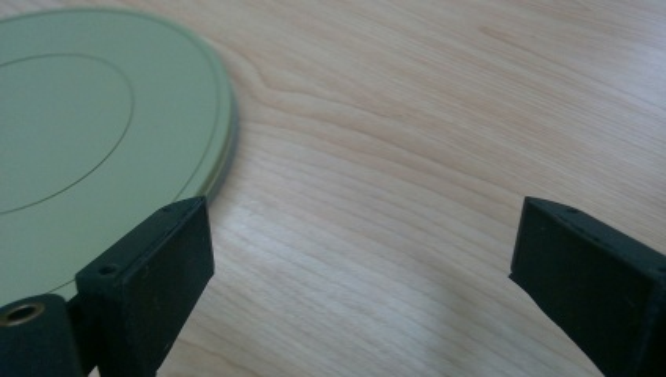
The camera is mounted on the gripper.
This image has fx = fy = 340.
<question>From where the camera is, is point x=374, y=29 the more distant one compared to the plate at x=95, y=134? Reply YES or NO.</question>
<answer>YES</answer>
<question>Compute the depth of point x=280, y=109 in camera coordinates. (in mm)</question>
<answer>161 millimeters.</answer>
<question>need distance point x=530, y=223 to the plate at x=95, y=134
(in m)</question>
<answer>They're about 0.159 meters apart.</answer>
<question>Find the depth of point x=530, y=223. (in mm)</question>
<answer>About 84 millimeters.</answer>
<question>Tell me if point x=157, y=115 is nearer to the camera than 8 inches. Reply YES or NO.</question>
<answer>YES</answer>
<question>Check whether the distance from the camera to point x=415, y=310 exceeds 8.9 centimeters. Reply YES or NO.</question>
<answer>YES</answer>
